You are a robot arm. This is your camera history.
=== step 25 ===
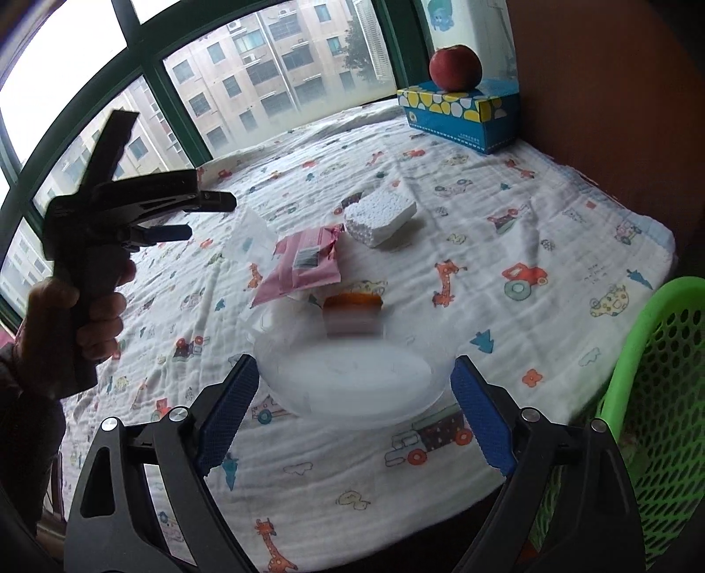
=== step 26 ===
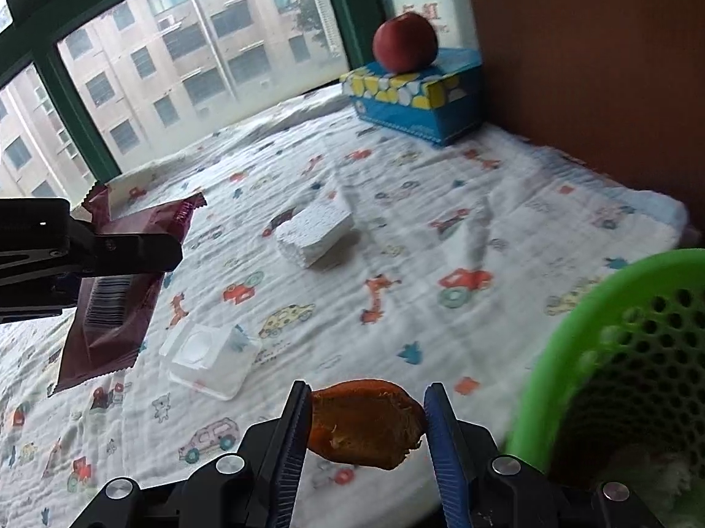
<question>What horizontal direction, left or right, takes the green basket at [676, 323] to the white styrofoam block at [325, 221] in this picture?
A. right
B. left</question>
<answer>B</answer>
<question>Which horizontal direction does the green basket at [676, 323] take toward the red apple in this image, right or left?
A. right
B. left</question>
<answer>B</answer>
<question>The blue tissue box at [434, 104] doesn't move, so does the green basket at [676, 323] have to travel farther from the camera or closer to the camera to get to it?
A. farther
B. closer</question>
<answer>A</answer>
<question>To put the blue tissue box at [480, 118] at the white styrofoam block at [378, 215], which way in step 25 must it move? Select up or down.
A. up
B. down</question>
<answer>B</answer>
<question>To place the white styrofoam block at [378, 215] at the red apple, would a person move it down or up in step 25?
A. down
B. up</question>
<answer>B</answer>
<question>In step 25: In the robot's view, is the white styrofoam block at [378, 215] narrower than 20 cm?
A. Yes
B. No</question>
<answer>A</answer>
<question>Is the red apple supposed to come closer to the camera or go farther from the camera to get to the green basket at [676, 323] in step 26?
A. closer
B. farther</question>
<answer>A</answer>
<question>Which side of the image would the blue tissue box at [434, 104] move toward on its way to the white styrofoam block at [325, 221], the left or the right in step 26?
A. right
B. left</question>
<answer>B</answer>
